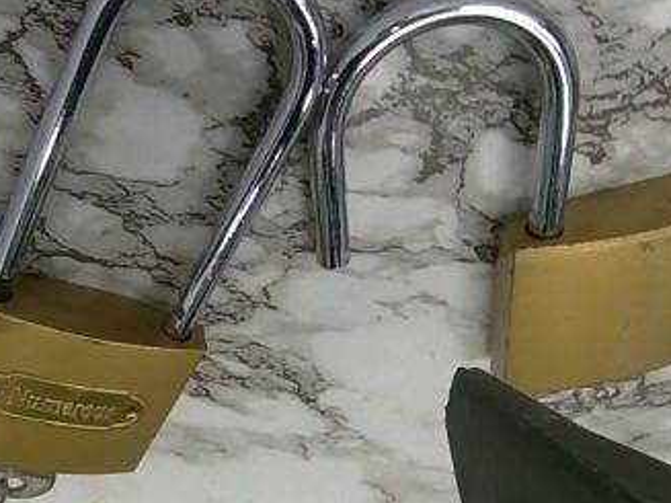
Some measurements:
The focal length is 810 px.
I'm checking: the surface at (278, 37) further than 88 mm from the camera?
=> Yep
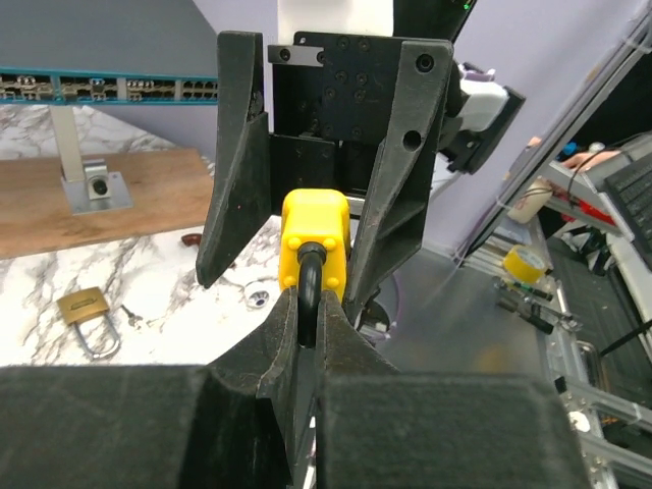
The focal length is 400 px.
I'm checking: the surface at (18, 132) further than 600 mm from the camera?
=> Yep
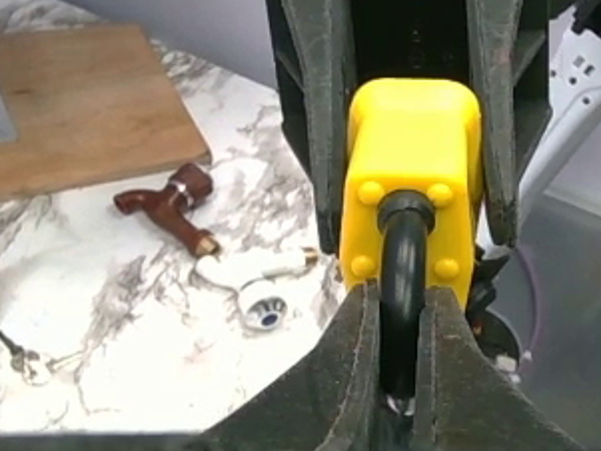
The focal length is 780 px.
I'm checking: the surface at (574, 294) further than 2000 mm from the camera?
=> Nope
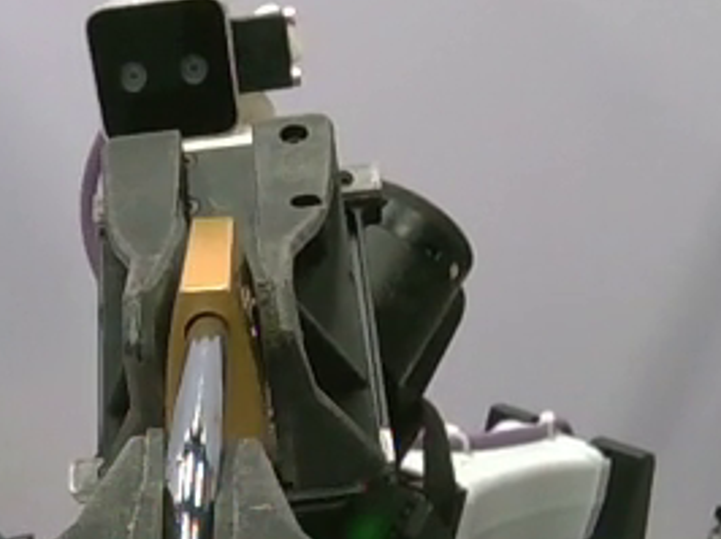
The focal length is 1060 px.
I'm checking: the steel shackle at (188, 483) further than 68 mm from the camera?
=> Yep
